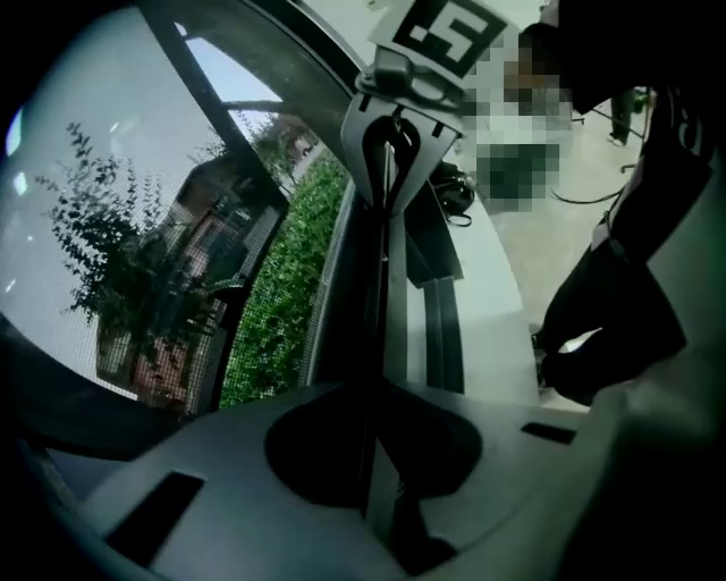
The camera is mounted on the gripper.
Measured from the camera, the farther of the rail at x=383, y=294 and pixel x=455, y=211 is pixel x=455, y=211.
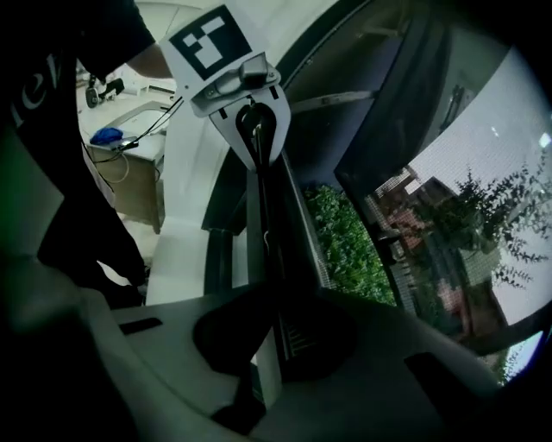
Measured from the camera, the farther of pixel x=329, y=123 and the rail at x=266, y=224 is pixel x=329, y=123.
